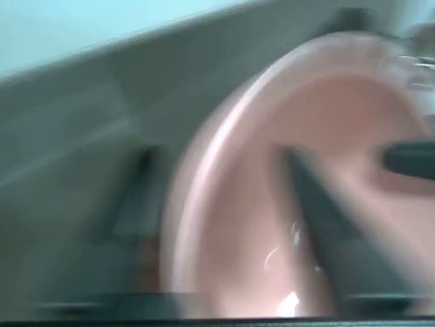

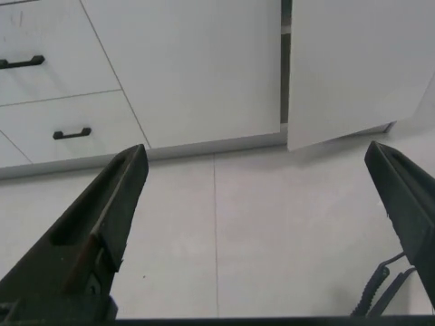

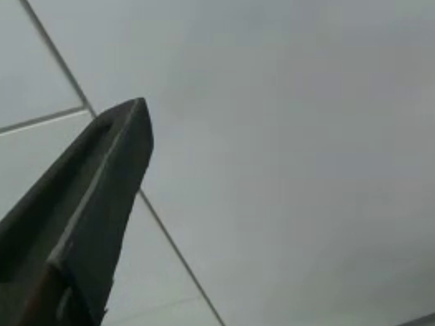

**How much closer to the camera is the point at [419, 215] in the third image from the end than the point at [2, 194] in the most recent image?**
12.8 centimetres

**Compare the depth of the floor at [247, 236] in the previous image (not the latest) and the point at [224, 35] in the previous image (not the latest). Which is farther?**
The floor at [247, 236] in the previous image (not the latest)

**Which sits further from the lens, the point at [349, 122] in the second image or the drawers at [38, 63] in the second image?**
The point at [349, 122] in the second image

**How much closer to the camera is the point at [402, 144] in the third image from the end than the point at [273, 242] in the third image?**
22.7 centimetres

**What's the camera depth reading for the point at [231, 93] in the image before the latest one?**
76.0 centimetres

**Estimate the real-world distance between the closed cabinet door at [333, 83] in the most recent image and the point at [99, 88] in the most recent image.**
11.3 centimetres

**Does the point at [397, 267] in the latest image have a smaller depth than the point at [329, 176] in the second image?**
Yes

